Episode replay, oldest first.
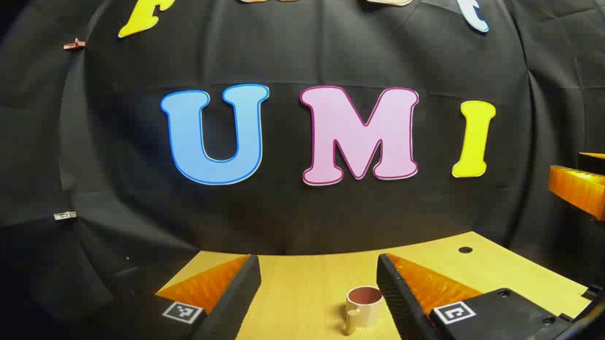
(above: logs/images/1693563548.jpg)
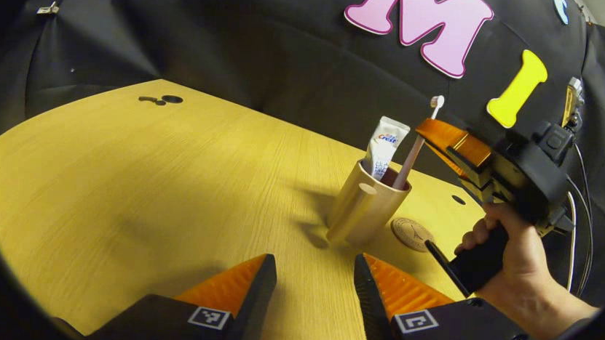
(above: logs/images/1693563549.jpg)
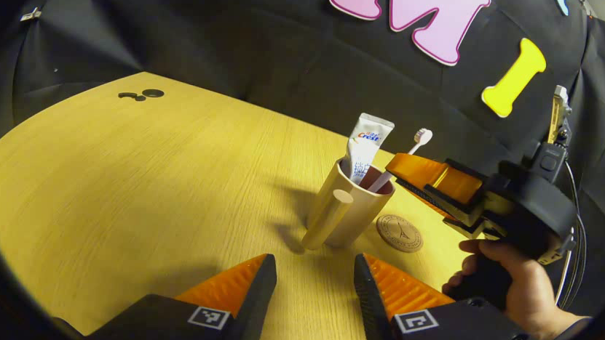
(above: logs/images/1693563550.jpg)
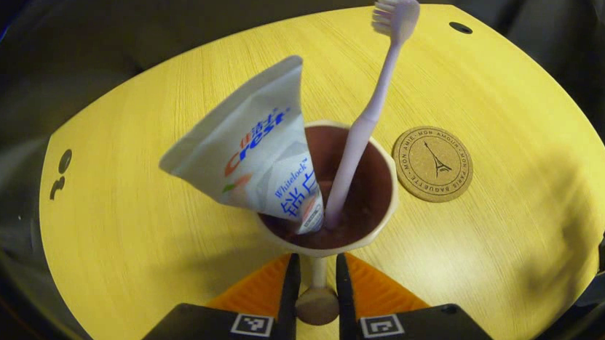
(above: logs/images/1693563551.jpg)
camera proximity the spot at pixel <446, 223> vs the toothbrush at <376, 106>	toothbrush at <376, 106>
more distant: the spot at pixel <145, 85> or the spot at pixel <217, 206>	spot at pixel <145, 85>
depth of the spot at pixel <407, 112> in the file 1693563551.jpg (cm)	23
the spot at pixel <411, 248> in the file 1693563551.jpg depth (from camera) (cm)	17
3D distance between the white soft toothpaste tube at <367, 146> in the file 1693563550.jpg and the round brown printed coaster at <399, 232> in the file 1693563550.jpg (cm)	19
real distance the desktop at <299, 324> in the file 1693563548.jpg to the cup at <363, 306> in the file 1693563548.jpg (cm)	17
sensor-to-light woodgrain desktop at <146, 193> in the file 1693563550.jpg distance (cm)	22
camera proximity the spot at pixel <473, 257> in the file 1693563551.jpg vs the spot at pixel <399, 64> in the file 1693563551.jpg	spot at pixel <473, 257> in the file 1693563551.jpg
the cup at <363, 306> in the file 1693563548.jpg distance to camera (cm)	38
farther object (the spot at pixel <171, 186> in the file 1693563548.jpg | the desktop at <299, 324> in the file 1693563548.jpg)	spot at pixel <171, 186> in the file 1693563548.jpg
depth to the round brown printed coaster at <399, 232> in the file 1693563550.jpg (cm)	33
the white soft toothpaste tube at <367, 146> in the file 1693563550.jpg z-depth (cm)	24
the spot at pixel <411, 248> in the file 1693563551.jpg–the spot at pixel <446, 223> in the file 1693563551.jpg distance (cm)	4
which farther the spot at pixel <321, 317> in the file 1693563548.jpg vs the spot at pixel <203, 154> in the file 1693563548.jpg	spot at pixel <203, 154> in the file 1693563548.jpg
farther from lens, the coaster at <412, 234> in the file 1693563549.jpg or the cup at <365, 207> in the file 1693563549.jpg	coaster
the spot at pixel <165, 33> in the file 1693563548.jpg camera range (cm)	60
